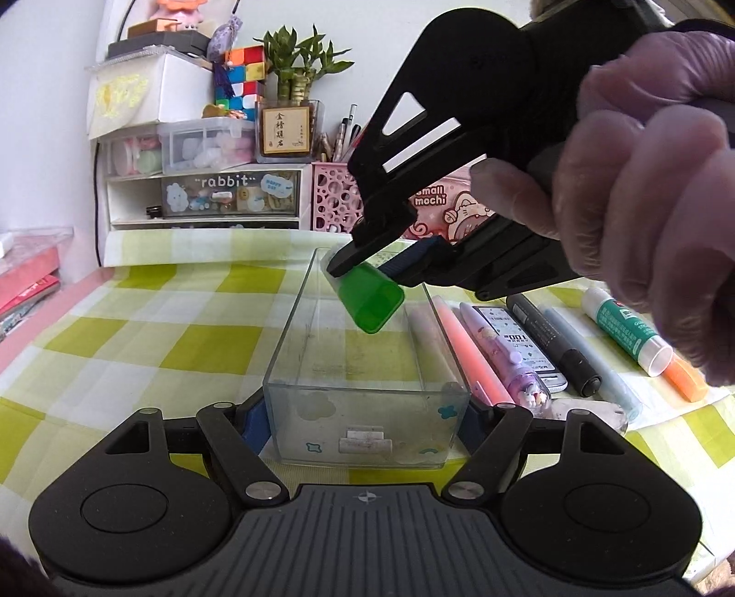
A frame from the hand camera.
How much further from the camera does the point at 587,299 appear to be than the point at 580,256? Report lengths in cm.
20.1
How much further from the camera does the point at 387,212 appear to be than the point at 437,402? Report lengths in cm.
2.8
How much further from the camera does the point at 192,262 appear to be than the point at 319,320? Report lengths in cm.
5.6
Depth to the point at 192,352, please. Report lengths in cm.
18.6
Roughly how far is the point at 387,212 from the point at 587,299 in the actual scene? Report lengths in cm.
24.0
